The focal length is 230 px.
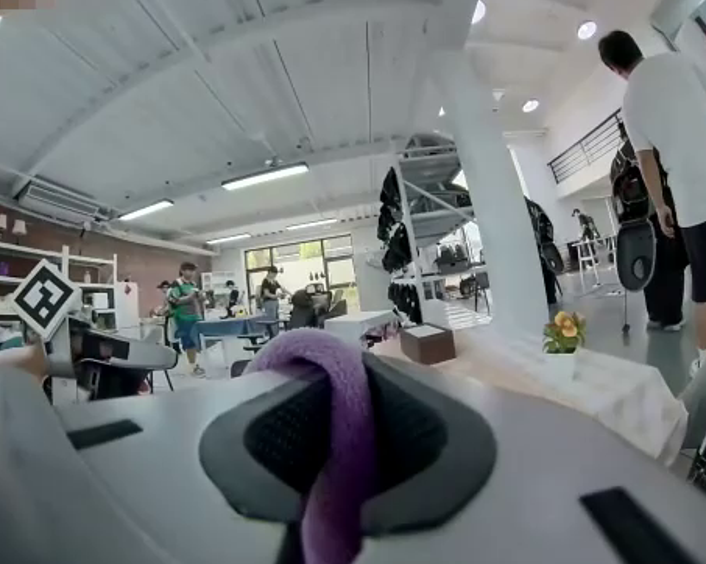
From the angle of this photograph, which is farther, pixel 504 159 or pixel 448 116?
pixel 448 116

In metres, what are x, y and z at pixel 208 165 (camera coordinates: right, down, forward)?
(-1.998, -1.514, 2.670)

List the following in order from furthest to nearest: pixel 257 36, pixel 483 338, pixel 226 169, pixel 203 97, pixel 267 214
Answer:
pixel 267 214
pixel 226 169
pixel 203 97
pixel 257 36
pixel 483 338

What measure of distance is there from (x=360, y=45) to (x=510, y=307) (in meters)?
2.194

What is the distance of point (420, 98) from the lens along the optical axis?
1956 millimetres

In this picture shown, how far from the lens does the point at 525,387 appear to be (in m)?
0.451

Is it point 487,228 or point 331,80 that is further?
point 331,80

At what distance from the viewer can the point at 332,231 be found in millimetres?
5095

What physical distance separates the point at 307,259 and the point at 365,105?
3.358 meters

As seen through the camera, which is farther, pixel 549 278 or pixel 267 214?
pixel 267 214

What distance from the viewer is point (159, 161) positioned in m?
2.280

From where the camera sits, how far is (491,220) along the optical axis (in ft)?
3.928

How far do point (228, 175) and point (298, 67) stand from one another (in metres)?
1.950

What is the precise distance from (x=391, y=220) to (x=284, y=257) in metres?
3.197

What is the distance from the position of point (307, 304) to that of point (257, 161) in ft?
7.040

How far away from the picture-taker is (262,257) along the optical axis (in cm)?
497.3

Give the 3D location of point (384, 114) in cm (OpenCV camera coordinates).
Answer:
(35.9, -189.2, 225.7)

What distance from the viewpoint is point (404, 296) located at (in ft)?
5.730

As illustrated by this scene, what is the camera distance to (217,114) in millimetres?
1823

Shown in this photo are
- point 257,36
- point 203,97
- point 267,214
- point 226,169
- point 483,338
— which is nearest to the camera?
point 483,338

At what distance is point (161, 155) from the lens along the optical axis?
2175 millimetres

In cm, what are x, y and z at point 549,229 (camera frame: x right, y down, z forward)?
(320.3, -73.2, 312.2)

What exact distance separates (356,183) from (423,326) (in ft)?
12.534
